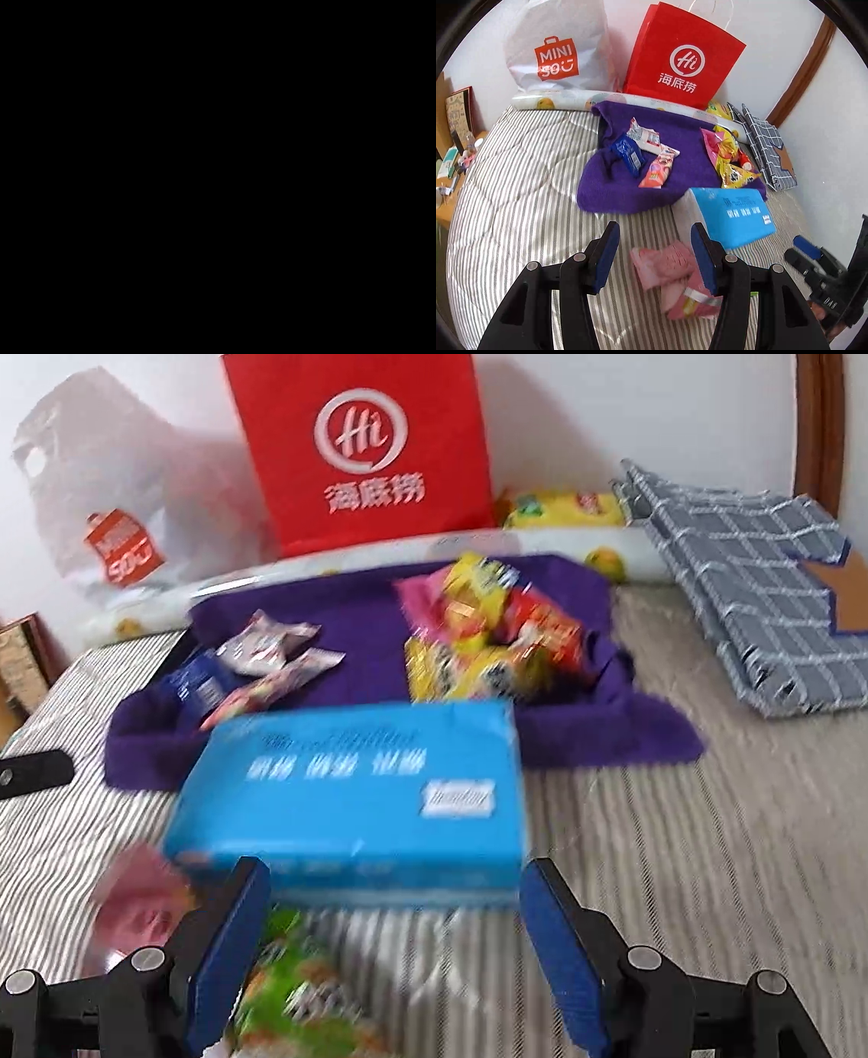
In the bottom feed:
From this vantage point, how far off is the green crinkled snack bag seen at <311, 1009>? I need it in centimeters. 13.3 centimeters
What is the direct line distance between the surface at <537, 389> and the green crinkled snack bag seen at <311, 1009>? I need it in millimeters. 594 millimeters
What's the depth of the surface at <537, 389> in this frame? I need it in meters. 0.448 meters
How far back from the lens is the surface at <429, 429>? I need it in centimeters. 37.6 centimeters
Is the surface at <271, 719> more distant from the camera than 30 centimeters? Nope
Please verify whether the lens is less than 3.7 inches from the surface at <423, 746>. Nope
